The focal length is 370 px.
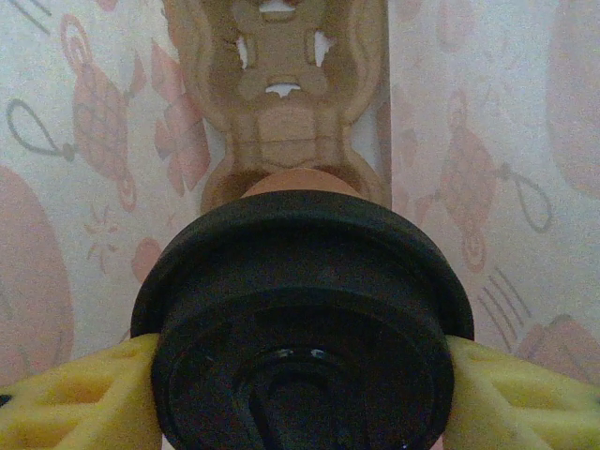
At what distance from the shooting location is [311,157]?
0.698ft

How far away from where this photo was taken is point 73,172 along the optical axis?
0.216 m

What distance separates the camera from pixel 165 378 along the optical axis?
7.4 cm

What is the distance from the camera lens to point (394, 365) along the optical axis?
75 mm

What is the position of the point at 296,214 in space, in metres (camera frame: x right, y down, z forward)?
(0.000, -0.002, 0.074)

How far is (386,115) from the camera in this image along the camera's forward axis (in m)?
0.216

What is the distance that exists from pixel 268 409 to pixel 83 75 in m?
0.214

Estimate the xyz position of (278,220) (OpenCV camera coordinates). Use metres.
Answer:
(-0.004, -0.001, 0.075)

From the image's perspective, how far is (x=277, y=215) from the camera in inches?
2.94

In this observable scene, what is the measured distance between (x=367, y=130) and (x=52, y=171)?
188 mm

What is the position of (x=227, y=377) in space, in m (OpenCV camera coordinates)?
(-0.015, 0.031, 0.076)

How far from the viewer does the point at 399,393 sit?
0.078 meters

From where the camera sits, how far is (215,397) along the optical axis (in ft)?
0.254

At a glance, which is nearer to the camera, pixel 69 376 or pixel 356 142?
pixel 69 376

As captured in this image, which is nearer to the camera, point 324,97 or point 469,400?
point 469,400

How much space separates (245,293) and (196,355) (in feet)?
0.062

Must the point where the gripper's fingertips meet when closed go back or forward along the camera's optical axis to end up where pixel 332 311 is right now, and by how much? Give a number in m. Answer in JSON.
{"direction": "back", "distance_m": 0.024}

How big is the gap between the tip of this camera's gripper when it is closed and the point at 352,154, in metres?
0.143

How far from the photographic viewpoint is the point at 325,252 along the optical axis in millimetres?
73

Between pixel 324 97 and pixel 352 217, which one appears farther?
pixel 324 97

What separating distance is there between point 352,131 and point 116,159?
5.54 inches

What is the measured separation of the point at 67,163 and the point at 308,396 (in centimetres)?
20.8

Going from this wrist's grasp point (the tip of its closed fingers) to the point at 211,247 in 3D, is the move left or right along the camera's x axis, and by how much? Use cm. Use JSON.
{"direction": "left", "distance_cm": 2.0}

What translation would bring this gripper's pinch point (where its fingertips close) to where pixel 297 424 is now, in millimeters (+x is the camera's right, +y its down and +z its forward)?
(-1, 10, -14)

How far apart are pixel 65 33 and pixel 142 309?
197 mm
